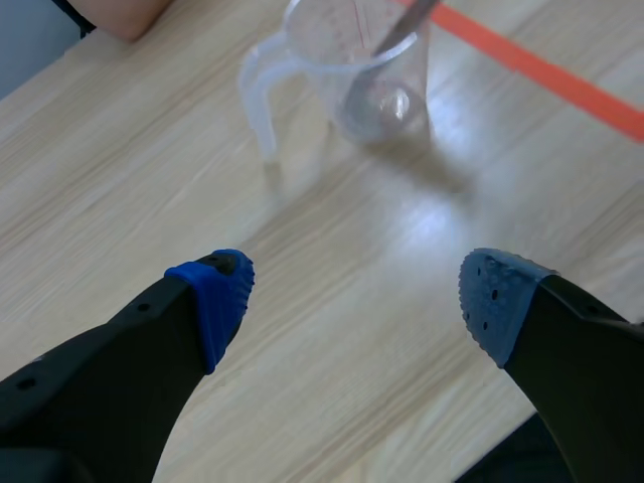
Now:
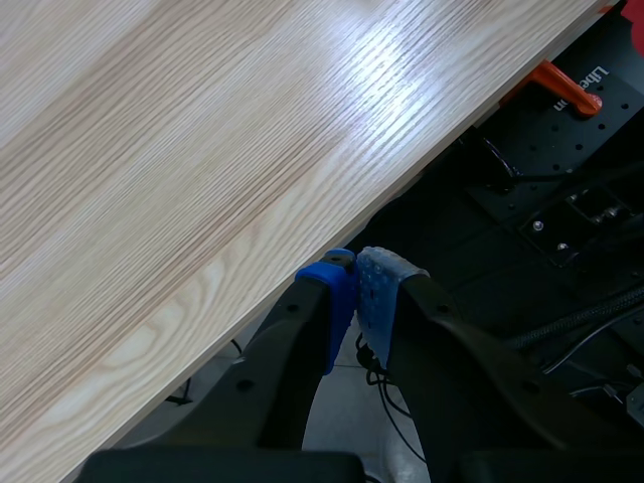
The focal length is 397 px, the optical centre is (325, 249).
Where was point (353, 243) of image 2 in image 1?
hidden
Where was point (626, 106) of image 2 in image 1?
out of view
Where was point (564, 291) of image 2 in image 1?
out of view
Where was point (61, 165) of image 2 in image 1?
hidden
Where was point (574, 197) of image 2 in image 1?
out of view
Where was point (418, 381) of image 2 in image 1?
on the gripper
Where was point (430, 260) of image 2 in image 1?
hidden
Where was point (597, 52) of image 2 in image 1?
out of view
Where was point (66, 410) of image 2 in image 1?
out of view
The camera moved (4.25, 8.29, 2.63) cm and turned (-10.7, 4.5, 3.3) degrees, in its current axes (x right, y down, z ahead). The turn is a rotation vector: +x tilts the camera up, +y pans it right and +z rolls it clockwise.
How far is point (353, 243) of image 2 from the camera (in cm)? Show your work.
In image 1: hidden, so can't triangulate
Depth: about 43.3 cm
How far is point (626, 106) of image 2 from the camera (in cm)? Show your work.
In image 1: out of view, so can't triangulate
Depth: about 39.5 cm
